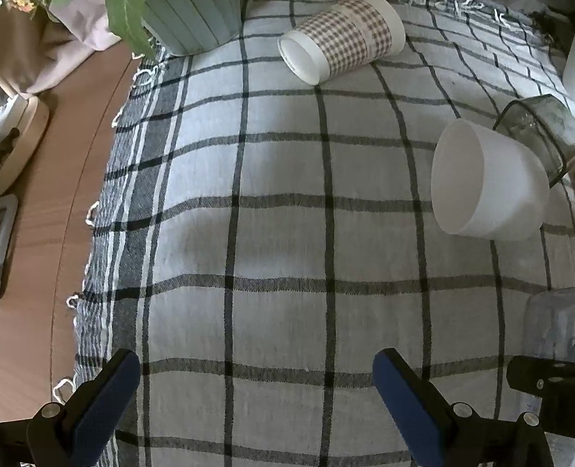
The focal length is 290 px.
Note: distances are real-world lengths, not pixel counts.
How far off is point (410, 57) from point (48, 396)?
1.553ft

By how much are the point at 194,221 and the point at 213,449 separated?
152 mm

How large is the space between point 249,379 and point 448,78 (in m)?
0.308

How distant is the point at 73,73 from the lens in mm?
326

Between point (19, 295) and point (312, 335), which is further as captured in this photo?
point (19, 295)

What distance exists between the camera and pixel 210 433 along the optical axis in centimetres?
13.8

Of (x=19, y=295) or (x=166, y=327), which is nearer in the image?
(x=166, y=327)

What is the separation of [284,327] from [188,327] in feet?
0.198

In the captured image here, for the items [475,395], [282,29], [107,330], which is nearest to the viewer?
[475,395]

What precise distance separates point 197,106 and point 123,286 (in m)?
0.165

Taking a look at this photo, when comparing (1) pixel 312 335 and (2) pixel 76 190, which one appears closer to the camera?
(1) pixel 312 335

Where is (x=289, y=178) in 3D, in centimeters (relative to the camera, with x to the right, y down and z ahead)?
(0.2, -3.7, 18.9)

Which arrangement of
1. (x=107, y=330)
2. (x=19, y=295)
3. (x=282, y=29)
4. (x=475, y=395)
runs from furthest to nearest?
(x=282, y=29) → (x=19, y=295) → (x=107, y=330) → (x=475, y=395)

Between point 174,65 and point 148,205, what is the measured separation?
0.181m

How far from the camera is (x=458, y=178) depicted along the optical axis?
13.9 centimetres

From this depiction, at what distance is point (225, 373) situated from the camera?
151 millimetres

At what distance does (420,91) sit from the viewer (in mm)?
211

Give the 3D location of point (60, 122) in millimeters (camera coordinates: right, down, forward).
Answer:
(-300, -167, 276)

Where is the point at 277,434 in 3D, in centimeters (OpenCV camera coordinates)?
(-0.3, 11.6, 13.6)

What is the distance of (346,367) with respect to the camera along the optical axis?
0.147m

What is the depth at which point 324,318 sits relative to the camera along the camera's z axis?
0.516 ft

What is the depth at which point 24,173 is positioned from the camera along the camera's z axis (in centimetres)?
25.5

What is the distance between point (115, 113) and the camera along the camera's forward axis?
0.826ft
